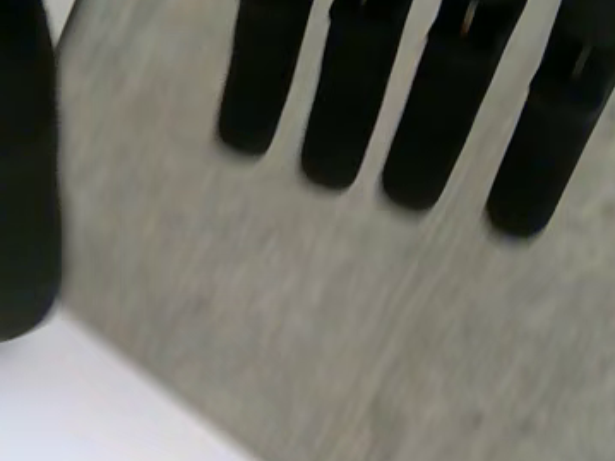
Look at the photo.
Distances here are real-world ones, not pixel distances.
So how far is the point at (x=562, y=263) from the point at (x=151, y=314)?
Somewhere around 43.3 cm.
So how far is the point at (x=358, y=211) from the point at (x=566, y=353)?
Somewhere around 22.4 cm.
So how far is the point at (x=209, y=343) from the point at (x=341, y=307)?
Somewhere around 15.7 cm.
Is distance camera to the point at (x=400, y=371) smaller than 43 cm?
No
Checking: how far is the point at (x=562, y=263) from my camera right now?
Maybe 55.9 cm.
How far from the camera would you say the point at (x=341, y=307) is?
Somewhere near 64.3 cm.
